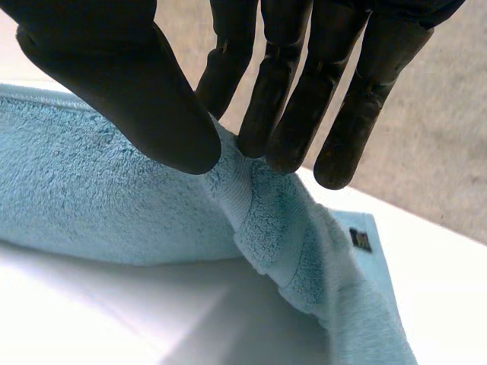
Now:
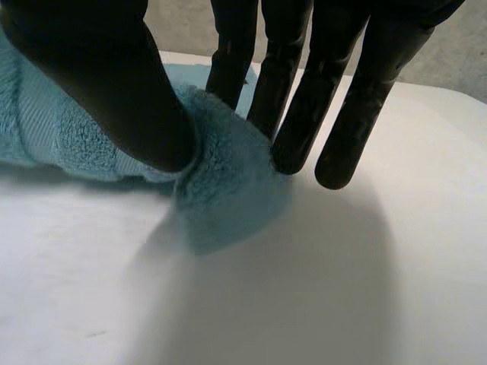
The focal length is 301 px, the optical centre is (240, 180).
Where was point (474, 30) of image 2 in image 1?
out of view
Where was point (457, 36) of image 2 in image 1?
out of view
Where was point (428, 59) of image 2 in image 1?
out of view
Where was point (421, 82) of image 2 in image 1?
out of view
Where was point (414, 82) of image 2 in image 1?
out of view
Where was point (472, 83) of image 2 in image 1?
out of view
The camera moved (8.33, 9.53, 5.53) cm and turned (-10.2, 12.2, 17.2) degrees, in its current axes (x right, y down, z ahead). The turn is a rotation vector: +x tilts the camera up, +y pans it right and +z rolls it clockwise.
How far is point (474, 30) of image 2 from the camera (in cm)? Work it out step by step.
Same point in image 1: out of view, so can't triangulate
Depth by eye ≈ 52.0 cm
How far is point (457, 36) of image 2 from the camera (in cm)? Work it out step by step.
Same point in image 1: out of view, so can't triangulate
Depth by eye ≈ 52.7 cm
